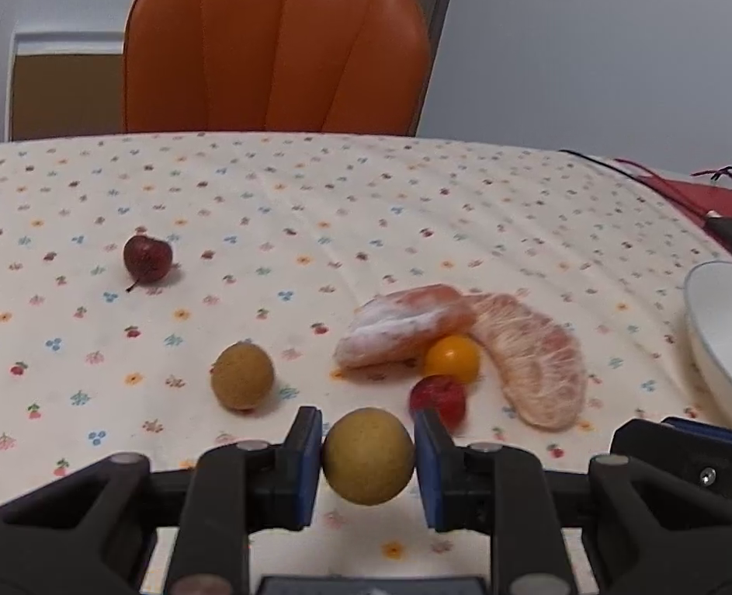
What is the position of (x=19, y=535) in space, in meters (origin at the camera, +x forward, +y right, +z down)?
(0.061, -0.046, 0.032)

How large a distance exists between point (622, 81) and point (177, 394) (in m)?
1.241

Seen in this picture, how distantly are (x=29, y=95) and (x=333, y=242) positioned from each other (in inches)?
59.97

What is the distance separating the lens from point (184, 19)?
782 millimetres

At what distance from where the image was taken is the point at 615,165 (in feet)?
1.943

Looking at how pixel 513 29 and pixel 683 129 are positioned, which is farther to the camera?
pixel 513 29

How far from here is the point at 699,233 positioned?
1.573 ft

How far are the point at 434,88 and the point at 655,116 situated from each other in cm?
99.6

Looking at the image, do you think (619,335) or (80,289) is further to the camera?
(619,335)

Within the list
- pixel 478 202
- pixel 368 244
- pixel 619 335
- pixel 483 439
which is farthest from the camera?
pixel 478 202

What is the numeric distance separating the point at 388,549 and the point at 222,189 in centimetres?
26.4

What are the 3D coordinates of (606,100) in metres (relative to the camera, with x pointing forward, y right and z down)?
(1.197, 0.555, -0.452)

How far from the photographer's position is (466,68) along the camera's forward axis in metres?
1.729

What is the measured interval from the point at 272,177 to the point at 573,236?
0.751 feet

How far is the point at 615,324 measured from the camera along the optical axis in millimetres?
331

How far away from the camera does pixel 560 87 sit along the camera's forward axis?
1336mm

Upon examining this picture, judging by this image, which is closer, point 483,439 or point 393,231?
point 483,439

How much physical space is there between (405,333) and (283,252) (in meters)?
0.113

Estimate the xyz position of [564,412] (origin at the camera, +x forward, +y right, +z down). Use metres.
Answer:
(0.245, 0.089, 0.052)

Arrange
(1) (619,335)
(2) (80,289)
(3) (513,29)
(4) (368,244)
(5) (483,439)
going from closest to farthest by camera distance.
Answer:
(5) (483,439)
(2) (80,289)
(1) (619,335)
(4) (368,244)
(3) (513,29)

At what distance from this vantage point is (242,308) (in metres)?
0.279

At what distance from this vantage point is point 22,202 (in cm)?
31.6

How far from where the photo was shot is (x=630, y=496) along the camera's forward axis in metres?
0.080
